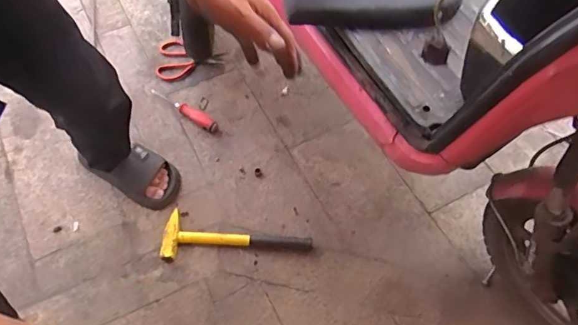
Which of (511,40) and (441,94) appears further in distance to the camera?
(441,94)

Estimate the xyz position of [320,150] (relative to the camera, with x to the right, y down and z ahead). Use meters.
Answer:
(0.076, -0.028, 1.094)

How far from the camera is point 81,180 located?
1.054 metres

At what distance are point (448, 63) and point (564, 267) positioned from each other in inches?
15.30

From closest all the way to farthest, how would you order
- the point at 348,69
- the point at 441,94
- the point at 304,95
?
the point at 441,94 → the point at 348,69 → the point at 304,95

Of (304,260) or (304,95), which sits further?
(304,95)

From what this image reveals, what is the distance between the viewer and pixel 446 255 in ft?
3.165

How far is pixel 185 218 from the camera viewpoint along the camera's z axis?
99.2 centimetres

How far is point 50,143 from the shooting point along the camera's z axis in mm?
1098

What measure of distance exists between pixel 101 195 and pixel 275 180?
388 millimetres

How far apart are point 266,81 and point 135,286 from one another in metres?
0.584

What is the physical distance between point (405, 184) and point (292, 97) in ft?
1.176

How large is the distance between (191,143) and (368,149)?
1.372 feet

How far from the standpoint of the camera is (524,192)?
2.325ft

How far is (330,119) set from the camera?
3.741ft

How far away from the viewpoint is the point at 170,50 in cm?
122.4

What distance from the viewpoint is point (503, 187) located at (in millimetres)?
754

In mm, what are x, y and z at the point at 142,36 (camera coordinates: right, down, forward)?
(-394, -339, 1254)

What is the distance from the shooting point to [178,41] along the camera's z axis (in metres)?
1.234

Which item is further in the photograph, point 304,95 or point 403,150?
point 304,95

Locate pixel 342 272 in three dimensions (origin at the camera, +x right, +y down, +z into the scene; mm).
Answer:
(111, 229, 948)

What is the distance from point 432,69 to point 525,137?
51.1 cm

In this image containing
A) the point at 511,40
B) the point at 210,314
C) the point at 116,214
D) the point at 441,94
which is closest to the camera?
the point at 511,40
